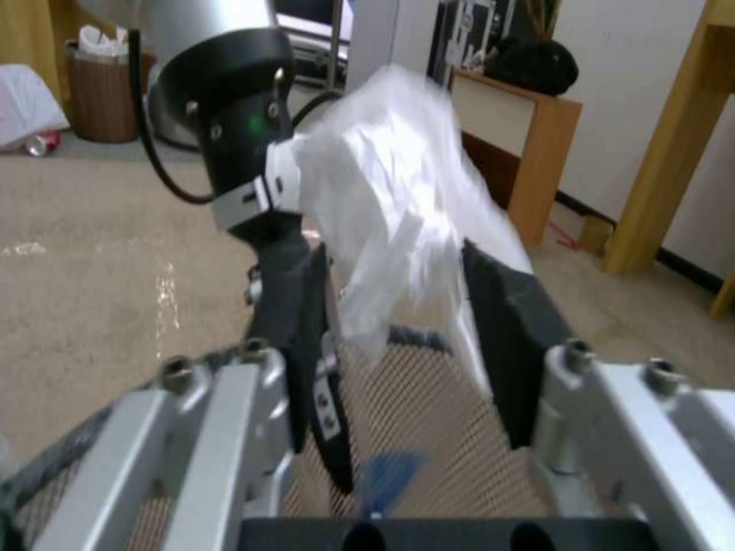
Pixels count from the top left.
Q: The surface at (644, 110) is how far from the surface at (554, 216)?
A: Close to 53cm.
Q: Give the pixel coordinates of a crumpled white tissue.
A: (383, 192)
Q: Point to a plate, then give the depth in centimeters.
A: I can't spot any plate.
